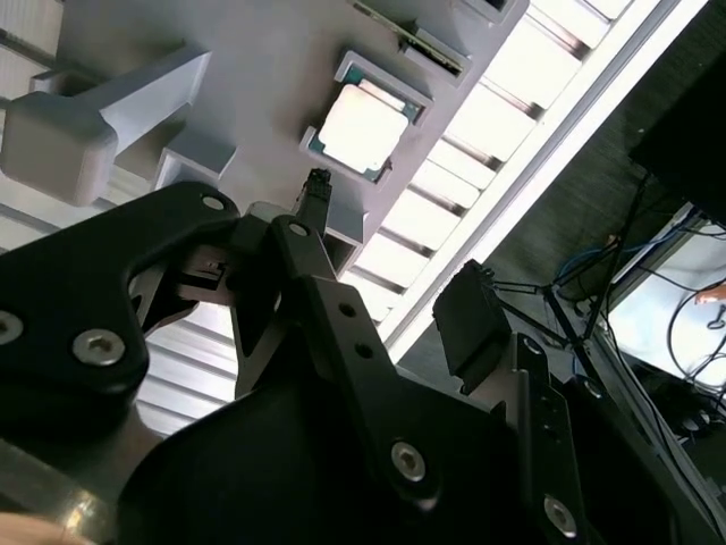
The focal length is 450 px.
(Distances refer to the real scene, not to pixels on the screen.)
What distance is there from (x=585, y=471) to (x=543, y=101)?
0.24m

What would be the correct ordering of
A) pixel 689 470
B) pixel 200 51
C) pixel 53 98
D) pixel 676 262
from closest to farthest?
1. pixel 53 98
2. pixel 200 51
3. pixel 689 470
4. pixel 676 262

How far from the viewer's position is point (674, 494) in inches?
3.39

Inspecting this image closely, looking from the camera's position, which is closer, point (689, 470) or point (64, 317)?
point (64, 317)

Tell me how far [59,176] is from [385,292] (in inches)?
9.75

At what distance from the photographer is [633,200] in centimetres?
122.5

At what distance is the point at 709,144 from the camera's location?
96.2 centimetres

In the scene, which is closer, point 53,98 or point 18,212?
point 53,98

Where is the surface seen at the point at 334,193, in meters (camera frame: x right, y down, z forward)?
(-0.018, -0.051, 0.303)

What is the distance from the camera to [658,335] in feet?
4.39

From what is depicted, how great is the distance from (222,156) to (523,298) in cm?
121.3

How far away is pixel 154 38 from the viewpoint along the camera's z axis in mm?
250

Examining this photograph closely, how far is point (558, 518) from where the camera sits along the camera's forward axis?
6.6cm

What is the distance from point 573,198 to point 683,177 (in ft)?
0.92

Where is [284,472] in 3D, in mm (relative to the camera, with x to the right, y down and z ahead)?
(-10, 27, 61)

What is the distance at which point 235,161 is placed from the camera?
0.29 meters

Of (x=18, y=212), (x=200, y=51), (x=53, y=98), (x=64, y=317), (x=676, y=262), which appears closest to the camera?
(x=64, y=317)

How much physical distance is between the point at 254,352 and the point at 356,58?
0.20 metres

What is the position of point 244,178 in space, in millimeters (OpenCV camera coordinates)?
(-77, -60, 297)

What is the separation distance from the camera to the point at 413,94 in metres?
0.26

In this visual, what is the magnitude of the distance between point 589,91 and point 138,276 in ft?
0.93

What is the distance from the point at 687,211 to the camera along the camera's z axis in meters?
0.97

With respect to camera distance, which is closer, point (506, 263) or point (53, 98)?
point (53, 98)
